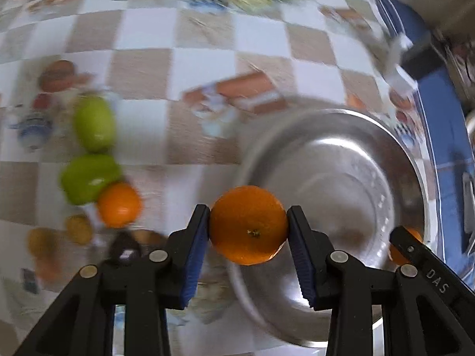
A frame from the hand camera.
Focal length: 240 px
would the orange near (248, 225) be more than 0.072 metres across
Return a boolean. False
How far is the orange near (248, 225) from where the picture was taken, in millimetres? Around 106 millimetres.
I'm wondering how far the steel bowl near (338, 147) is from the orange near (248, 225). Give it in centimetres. 17.2 centimetres or so.
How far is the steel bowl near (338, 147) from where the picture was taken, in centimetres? Its depth is about 24.3 centimetres.
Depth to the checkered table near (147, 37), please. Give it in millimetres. 226 millimetres or so.
